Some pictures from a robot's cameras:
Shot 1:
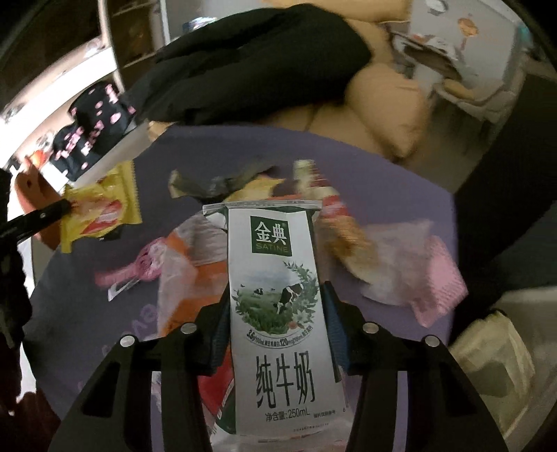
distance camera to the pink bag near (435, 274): 0.156 metres
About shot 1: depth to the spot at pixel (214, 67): 0.367 metres
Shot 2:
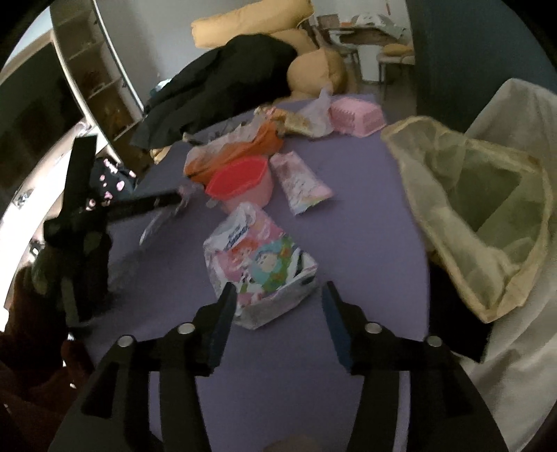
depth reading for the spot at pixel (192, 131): 0.509 metres
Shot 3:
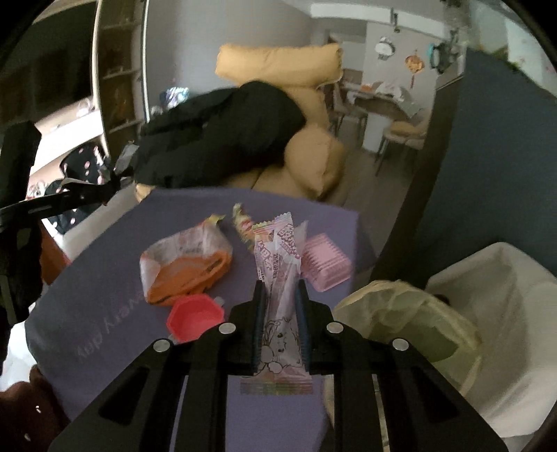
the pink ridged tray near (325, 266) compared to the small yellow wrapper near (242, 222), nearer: the pink ridged tray
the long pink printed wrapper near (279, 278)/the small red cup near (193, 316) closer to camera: the long pink printed wrapper
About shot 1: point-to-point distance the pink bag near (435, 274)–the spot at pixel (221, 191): 0.232 metres
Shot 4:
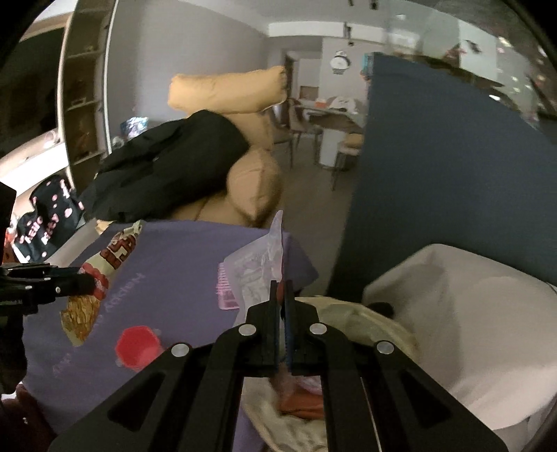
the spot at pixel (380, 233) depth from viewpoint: 0.342 metres
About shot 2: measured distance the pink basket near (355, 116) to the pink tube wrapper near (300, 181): 0.134 metres
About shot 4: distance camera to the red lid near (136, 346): 0.224 metres
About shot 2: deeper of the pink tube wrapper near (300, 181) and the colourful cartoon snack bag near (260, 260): the pink tube wrapper
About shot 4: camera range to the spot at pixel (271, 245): 0.144 metres
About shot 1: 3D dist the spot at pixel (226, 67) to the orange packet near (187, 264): 0.414 metres
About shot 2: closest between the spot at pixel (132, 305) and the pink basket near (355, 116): the spot at pixel (132, 305)
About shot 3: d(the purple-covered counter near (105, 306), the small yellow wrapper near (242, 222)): 0.274 metres
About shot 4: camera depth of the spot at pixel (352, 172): 2.638 metres
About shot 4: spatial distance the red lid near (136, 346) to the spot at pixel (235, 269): 0.223 metres
